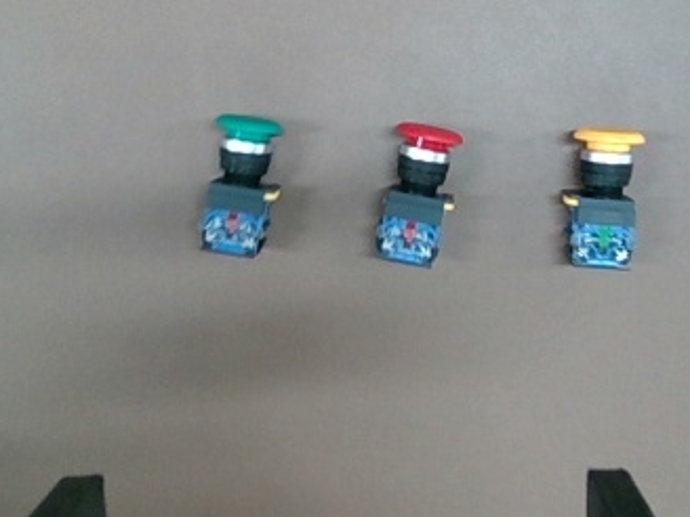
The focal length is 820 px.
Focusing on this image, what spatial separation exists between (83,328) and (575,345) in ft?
0.978

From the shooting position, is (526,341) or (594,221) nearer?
(594,221)

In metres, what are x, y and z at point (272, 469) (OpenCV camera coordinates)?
(-0.044, 0.129, 0.516)

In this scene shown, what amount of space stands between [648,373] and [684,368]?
0.070ft

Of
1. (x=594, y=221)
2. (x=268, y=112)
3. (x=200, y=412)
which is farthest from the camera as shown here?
(x=200, y=412)

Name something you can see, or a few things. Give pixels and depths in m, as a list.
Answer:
- green button (242, 188): 0.462 m

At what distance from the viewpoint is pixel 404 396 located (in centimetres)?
50.1

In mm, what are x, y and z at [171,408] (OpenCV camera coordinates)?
(-105, 91, 515)

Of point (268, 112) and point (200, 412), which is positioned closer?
point (268, 112)

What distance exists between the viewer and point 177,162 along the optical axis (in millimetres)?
489

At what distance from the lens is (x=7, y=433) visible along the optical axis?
1.731 ft

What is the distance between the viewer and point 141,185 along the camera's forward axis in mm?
493

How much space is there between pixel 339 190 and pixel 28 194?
18.8cm

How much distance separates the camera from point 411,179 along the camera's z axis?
455 millimetres

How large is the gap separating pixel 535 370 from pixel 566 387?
2.2 centimetres

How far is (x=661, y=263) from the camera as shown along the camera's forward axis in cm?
47.2

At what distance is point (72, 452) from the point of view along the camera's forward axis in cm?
52.6

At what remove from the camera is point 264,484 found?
0.519 metres
